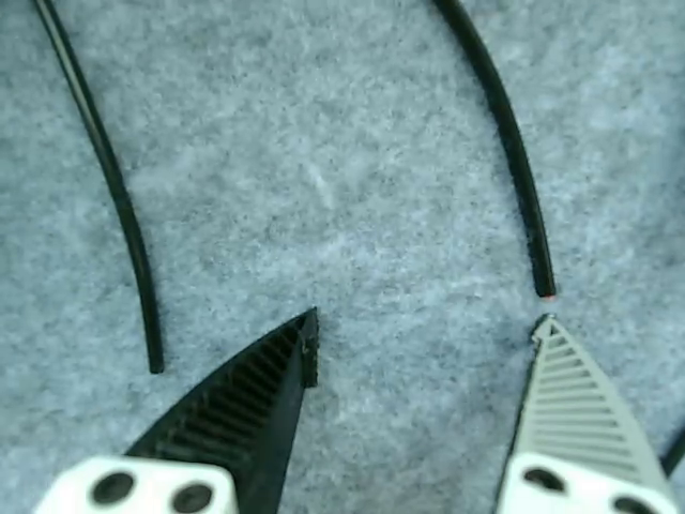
what is distance of the spot at pixel (12, 40) to the camera
In cm, please.
10.8 cm
Can you tell how far the spot at pixel (172, 115) is from the camera (cm)?
11.1 cm
Tell me which of the spot at pixel (496, 467) and the spot at pixel (198, 495) is more distant from the lens.
the spot at pixel (496, 467)
What is the true 3D distance from the spot at pixel (12, 40) to the spot at pixel (298, 55) (cm)?
6.4 cm
Is distance camera to the spot at pixel (238, 236) smaller than 20 cm? (yes/no)
yes
Estimate how far from the lens the spot at pixel (69, 268) is. In cm, please.
11.7 cm
Based on this photo, what's the distance between the spot at pixel (69, 268) and the spot at pixel (172, 115) (cm)?
4.5 cm
How far off is the spot at pixel (298, 55) from whoever took this picture (cm)?
10.9 cm
